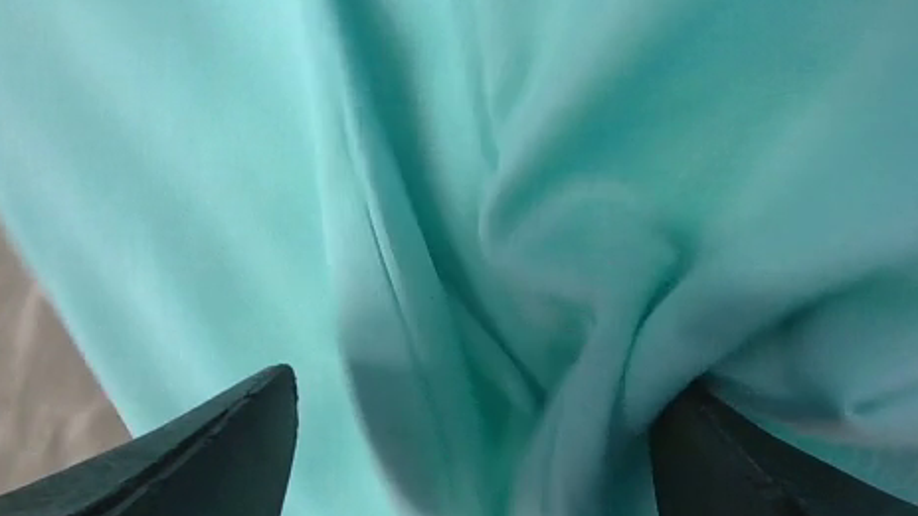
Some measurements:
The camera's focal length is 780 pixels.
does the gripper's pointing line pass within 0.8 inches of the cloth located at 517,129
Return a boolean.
false

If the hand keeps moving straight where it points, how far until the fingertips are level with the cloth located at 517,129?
1.9 centimeters

